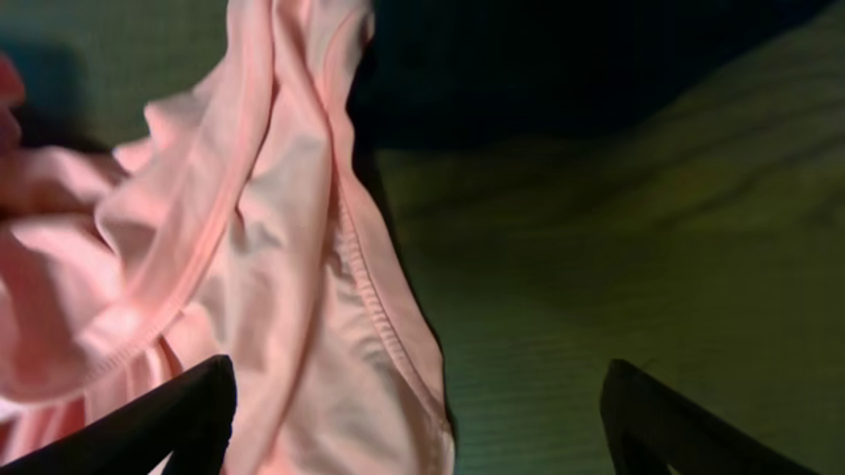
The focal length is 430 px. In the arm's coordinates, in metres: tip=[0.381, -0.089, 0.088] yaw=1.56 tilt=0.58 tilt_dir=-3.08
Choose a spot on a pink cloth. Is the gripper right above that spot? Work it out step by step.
Pink cloth: at (194, 248)
Spot straight below the gripper: (428, 346)
Gap right in the picture ≈ -0.101 m
Gap up in the picture ≈ 0.042 m
Picture right, in the arm's axes = (cos(yaw), sin(yaw)) = (cos(1.56), sin(1.56)) = (0.011, 1.000)
Picture up, in the arm's axes = (-sin(yaw), cos(yaw)) = (-1.000, 0.011)
Move = gap right × picture right + gap up × picture up = -0.101 × (0.011, 1.000) + 0.042 × (-1.000, 0.011) = (-0.043, -0.101) m
Target = tip + move = (0.381, -0.089) + (-0.043, -0.101) = (0.338, -0.190) m
Distance to move = √((-0.043)² + (-0.101)²) = 0.110 m
Lined up (within 0.02 m)? 0.110 ≥ 0.02, so no
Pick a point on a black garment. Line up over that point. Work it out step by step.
Black garment: at (482, 70)
Spot straight below the gripper: (428, 346)
Gap right in the picture ≈ 0.023 m
Gap up in the picture ≈ 0.116 m
Picture right, in the arm's axes = (cos(yaw), sin(yaw)) = (cos(1.56), sin(1.56)) = (0.011, 1.000)
Picture up, in the arm's axes = (-sin(yaw), cos(yaw)) = (-1.000, 0.011)
Move = gap right × picture right + gap up × picture up = 0.023 × (0.011, 1.000) + 0.116 × (-1.000, 0.011) = (-0.116, 0.024) m
Target = tip + move = (0.381, -0.089) + (-0.116, 0.024) = (0.265, -0.065) m
Distance to move = √((-0.116)² + 0.024²) = 0.118 m
Lined up before the move (within 0.02 m)? 0.118 ≥ 0.02, so no
